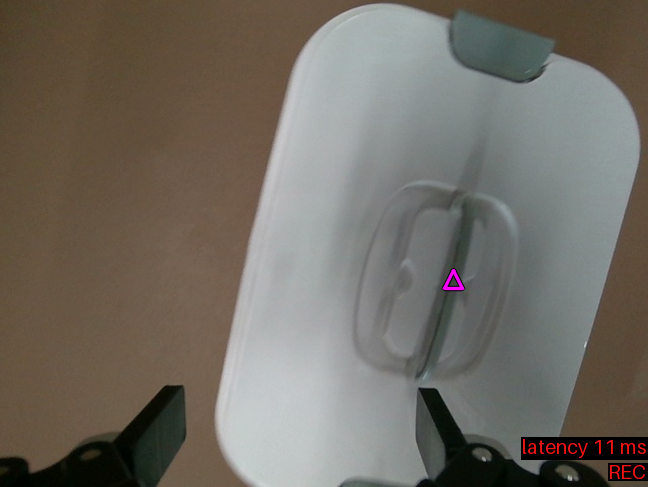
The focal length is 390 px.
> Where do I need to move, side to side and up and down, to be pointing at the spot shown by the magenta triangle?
91 mm to the right, 34 mm up.
